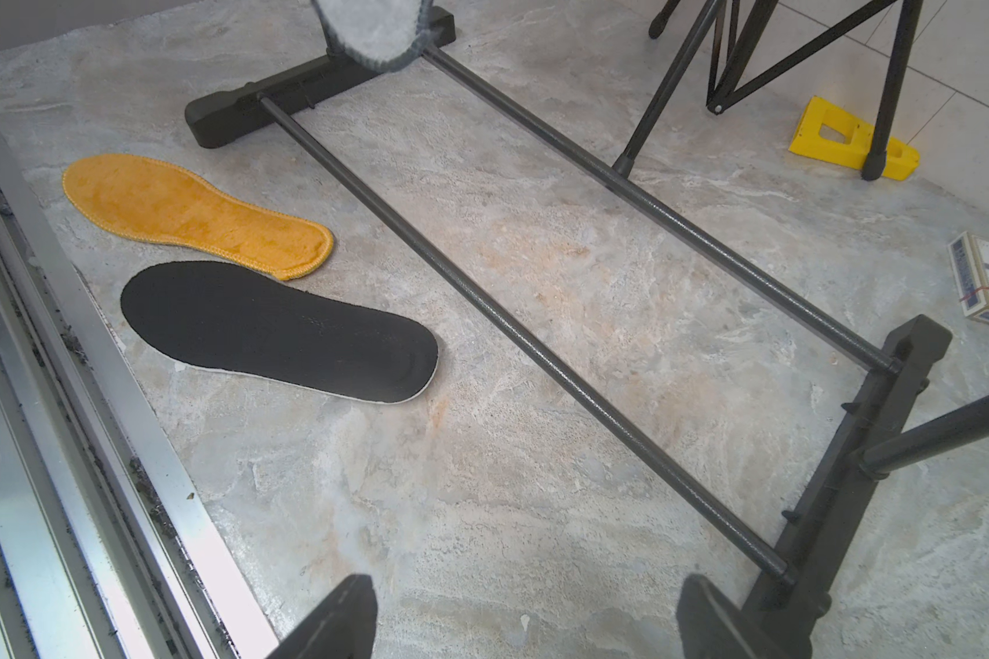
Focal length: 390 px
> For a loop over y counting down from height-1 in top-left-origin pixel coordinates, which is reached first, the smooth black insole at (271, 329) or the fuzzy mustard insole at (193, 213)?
The smooth black insole
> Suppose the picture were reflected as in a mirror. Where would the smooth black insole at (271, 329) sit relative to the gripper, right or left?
Right
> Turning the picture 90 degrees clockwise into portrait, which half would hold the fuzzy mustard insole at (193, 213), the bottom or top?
Top
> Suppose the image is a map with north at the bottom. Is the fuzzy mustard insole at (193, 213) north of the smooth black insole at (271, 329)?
No
